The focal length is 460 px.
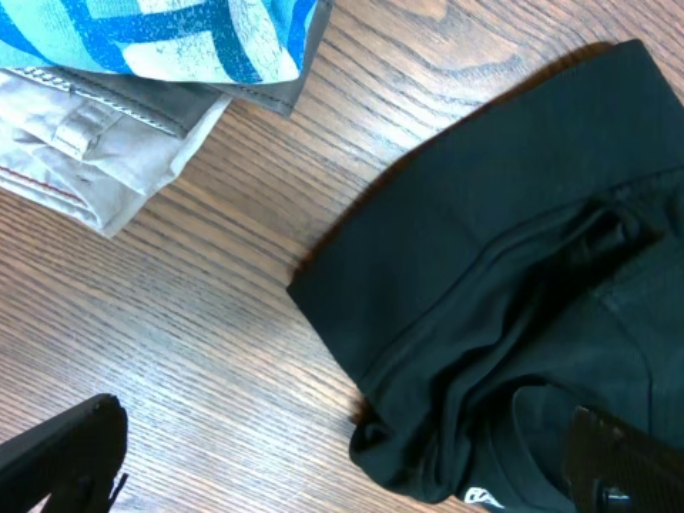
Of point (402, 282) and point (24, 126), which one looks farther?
point (402, 282)

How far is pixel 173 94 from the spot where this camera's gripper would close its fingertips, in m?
0.114

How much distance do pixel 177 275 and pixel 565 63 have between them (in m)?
0.199

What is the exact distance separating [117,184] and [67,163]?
17 mm

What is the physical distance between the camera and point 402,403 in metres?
0.215

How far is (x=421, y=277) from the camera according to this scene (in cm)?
20.8

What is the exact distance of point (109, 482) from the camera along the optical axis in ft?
0.297

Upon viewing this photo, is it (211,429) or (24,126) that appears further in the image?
(211,429)

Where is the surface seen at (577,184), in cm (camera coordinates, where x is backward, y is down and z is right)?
(-20.5, -3.2, 10.6)

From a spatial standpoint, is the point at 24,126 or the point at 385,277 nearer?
the point at 24,126

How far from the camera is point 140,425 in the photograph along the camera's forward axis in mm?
231

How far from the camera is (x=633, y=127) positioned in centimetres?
19.8

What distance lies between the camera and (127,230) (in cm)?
20.5

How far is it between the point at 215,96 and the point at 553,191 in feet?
0.490

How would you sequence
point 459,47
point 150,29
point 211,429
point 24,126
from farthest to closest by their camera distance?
point 211,429, point 459,47, point 24,126, point 150,29

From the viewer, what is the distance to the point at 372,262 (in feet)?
0.682

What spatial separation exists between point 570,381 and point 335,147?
14.9 centimetres

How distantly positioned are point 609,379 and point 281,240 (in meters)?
0.160

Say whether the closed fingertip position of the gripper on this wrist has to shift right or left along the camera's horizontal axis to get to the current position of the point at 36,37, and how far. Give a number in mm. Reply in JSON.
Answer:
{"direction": "left", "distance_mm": 76}

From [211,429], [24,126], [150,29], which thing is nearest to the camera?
[150,29]

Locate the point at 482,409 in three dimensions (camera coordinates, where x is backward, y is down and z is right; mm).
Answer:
(-212, 71, 65)

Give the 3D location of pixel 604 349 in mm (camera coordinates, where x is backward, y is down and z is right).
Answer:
(-192, 39, 111)

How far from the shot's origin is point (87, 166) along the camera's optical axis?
16.4 cm

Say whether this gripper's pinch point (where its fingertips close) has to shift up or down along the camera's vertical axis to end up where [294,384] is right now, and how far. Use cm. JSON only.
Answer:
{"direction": "down", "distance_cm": 3.0}

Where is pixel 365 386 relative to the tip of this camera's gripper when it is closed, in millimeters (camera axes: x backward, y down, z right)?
(-119, 26, 11)

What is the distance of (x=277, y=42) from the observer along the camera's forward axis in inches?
4.78

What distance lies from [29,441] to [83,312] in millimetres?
159
